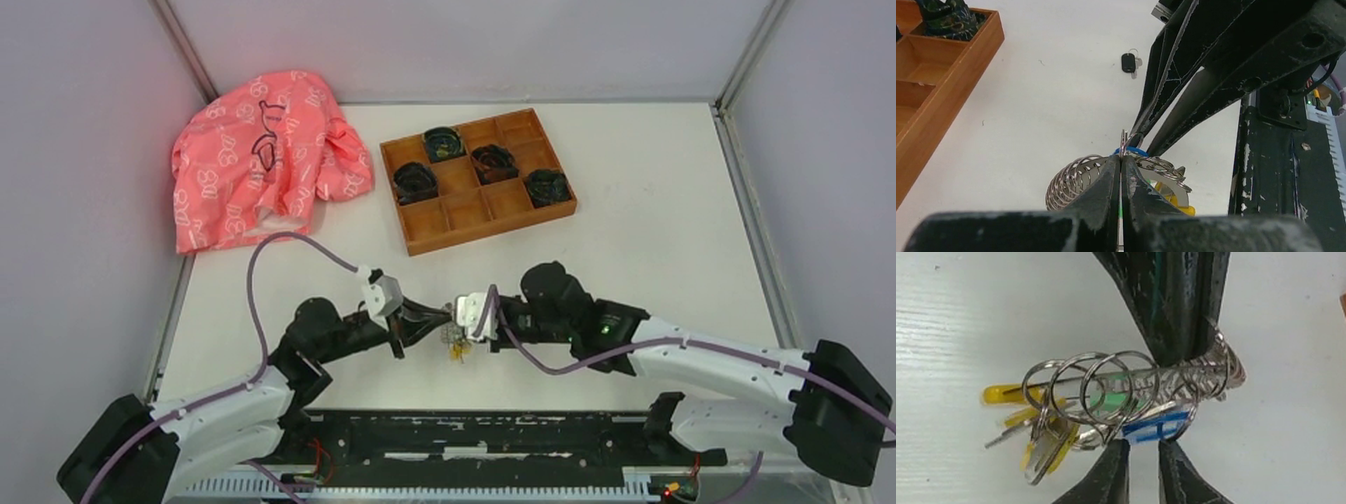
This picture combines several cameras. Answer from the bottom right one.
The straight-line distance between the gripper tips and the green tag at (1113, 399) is 26 millimetres.
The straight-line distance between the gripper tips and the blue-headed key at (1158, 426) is 16 millimetres.
